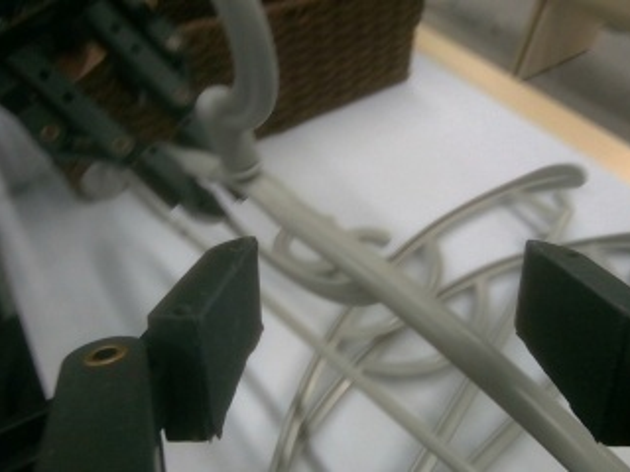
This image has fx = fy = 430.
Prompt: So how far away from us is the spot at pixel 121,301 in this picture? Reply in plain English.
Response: The spot at pixel 121,301 sits about 314 millimetres away.

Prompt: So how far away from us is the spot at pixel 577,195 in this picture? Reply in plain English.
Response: The spot at pixel 577,195 sits about 382 millimetres away.

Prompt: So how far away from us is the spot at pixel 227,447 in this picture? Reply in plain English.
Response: The spot at pixel 227,447 sits about 251 millimetres away.

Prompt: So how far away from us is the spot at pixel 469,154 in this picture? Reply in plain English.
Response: The spot at pixel 469,154 sits about 417 millimetres away.

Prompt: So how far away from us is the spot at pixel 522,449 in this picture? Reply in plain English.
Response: The spot at pixel 522,449 sits about 245 millimetres away.

